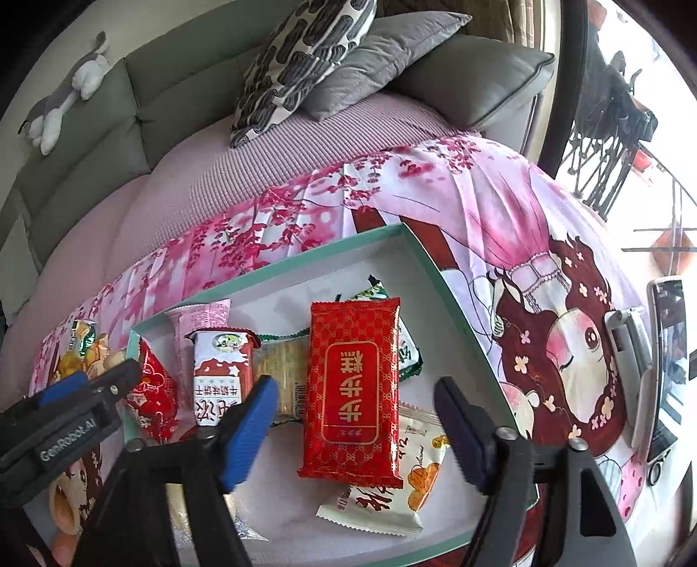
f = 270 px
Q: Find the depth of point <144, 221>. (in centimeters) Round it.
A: 36 cm
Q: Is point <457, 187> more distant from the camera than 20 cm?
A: Yes
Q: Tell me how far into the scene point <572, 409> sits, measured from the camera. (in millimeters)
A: 141 mm
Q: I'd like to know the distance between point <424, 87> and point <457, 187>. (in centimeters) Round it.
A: 31 cm
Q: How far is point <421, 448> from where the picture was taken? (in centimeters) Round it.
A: 14 cm
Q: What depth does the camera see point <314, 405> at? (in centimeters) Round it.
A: 15 cm
